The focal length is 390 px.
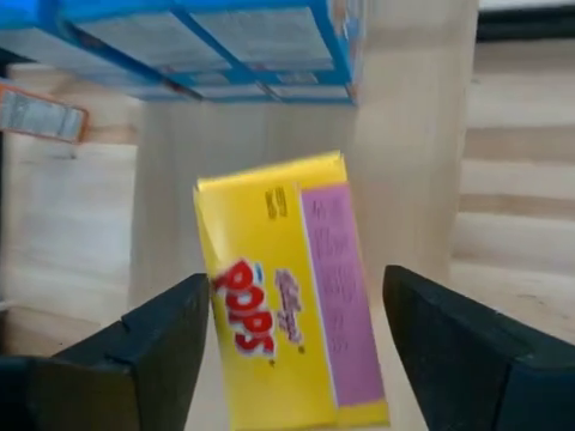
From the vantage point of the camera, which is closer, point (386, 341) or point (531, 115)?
point (386, 341)

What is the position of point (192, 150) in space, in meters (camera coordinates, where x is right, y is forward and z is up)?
(-0.061, 0.245, 0.042)

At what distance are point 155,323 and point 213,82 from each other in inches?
5.87

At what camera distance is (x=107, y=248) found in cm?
43.6

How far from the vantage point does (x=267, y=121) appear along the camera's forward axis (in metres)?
0.231

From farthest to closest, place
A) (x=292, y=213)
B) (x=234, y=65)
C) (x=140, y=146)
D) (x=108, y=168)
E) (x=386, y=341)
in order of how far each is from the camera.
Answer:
1. (x=108, y=168)
2. (x=140, y=146)
3. (x=386, y=341)
4. (x=234, y=65)
5. (x=292, y=213)

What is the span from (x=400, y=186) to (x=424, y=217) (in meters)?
0.021

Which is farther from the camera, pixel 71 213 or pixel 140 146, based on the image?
pixel 71 213

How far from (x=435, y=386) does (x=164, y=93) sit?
0.209 m

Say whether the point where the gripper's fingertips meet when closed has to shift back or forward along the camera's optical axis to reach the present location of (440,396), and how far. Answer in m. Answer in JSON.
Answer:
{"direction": "back", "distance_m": 0.030}

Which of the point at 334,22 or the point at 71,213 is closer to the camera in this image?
the point at 334,22

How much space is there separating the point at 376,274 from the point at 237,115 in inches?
4.89

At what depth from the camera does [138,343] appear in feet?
0.203

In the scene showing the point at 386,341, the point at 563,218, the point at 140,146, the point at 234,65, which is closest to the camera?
the point at 234,65

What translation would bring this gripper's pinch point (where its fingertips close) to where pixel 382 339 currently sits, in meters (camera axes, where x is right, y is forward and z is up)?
(0.049, 0.109, -0.050)

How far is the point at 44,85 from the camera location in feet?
1.493

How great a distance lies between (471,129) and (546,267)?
4.98 inches

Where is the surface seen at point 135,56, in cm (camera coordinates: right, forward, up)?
(-6.3, 15.7, 6.6)

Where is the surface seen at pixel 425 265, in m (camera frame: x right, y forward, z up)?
(0.073, 0.211, -0.026)

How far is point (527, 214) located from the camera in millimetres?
328

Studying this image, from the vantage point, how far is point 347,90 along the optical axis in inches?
7.49

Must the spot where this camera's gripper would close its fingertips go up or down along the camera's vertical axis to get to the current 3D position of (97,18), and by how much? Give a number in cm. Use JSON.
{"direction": "up", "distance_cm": 8.5}

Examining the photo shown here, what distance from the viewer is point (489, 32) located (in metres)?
0.322

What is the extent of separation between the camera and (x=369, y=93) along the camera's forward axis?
216 millimetres

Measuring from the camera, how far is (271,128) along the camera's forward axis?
231 millimetres

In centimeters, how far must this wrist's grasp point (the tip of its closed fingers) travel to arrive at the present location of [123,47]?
11.5

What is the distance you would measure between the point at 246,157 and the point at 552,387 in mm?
200
